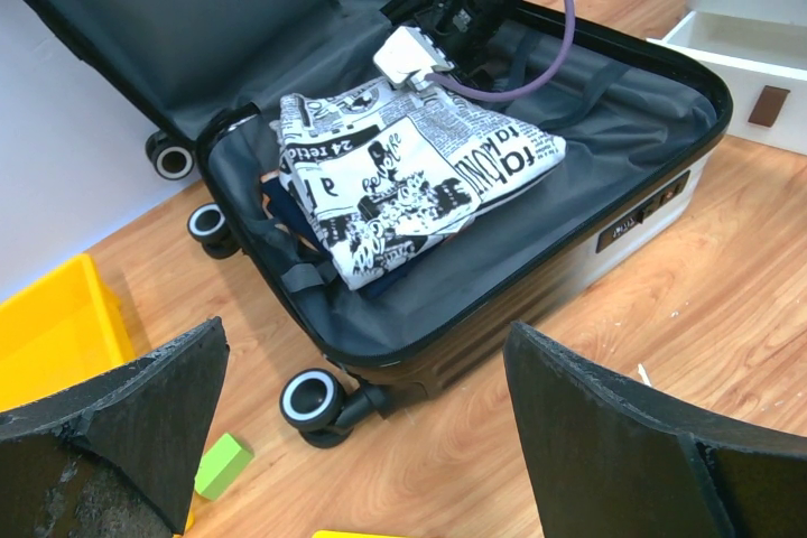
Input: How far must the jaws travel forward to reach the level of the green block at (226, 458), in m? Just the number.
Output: 0.060
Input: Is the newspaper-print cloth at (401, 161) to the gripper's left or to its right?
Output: right
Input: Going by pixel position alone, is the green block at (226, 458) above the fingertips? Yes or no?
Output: no
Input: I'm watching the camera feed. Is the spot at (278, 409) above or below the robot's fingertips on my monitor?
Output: below
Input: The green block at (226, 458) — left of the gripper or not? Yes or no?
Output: yes
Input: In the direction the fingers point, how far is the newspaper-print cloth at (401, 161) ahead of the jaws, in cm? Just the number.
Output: 30.5
